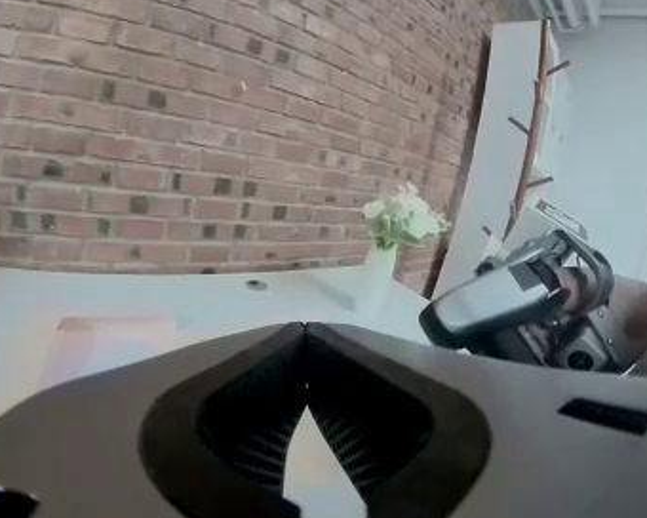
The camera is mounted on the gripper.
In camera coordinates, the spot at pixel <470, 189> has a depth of 126.2 cm.
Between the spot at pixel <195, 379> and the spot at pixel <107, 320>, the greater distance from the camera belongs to the spot at pixel <107, 320>.
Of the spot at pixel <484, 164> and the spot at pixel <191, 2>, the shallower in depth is the spot at pixel <191, 2>.
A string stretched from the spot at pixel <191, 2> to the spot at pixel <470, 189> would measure 132.3 cm.
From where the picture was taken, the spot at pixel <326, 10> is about 59.7 cm away.
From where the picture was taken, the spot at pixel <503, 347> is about 16.7 cm away.
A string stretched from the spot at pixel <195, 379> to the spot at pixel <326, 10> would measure 88.0 cm.
